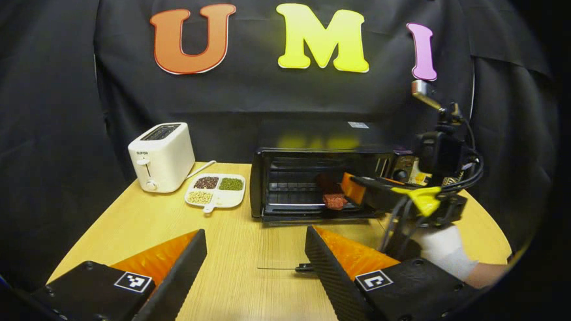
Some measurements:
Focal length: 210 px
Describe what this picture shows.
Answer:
A gripper's camera looks over a wooden tabletop with kitchen items in front of a black curtain with colourful letters, while another gripper reaches in from the right.
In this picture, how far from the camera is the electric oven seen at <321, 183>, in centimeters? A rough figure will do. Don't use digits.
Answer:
Fifty-two centimetres.
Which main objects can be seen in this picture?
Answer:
Toaster, divided dish, oven, table, letters, grippers
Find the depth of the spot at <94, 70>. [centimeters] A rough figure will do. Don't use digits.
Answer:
Forty-five centimetres.
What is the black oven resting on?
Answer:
The black oven is on the wooden table.
